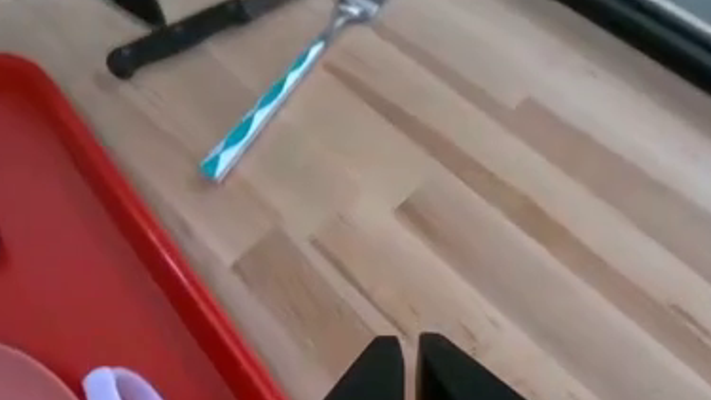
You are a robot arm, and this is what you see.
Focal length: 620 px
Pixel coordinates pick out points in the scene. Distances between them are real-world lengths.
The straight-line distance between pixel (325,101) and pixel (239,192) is 3.2 in.
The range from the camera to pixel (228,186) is 15.2 in.
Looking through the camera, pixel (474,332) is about 12.8 in away.
